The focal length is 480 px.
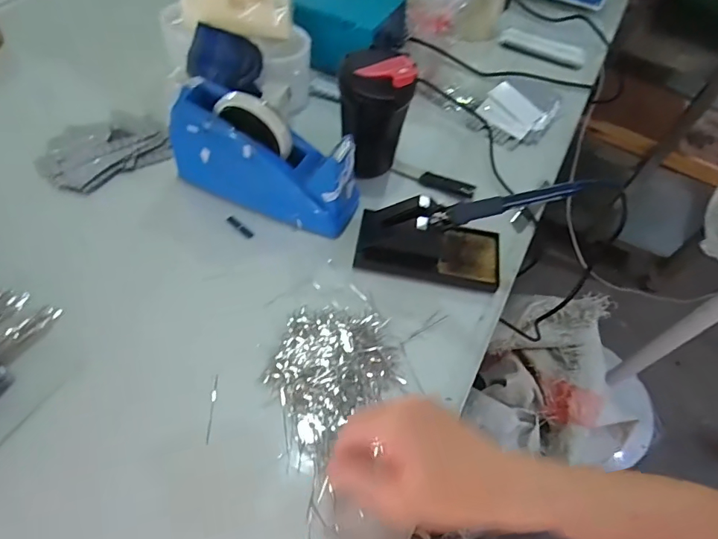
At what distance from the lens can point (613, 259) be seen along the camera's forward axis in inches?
62.06

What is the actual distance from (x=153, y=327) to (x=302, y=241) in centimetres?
18.1

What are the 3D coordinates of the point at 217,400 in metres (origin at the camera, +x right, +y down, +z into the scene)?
(-0.130, 0.120, 0.436)

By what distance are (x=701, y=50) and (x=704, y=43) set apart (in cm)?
1.6

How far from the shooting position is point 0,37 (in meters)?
0.689

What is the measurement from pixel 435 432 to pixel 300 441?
152 mm

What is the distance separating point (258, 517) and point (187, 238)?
0.301 m

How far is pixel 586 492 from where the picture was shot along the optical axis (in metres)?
0.324

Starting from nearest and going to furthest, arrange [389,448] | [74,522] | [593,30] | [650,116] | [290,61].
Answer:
[389,448] < [74,522] < [290,61] < [593,30] < [650,116]

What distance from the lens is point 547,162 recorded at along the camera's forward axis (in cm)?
65.9

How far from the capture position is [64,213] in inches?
21.10

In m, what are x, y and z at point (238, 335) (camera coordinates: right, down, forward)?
(-0.118, 0.065, 0.468)

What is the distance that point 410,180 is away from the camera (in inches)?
24.06

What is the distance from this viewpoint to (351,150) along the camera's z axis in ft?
1.637

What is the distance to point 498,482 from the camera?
305 millimetres

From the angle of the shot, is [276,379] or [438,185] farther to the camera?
[438,185]

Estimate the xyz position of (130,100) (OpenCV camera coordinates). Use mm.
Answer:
(-306, -226, 637)

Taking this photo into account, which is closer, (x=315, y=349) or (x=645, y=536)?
(x=645, y=536)

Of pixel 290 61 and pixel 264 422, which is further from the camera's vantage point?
pixel 290 61

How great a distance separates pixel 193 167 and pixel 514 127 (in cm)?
43.7

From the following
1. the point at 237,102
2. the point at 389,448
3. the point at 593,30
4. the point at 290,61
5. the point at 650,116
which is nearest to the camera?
the point at 389,448

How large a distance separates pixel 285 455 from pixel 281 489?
27 mm

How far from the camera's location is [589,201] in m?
1.480
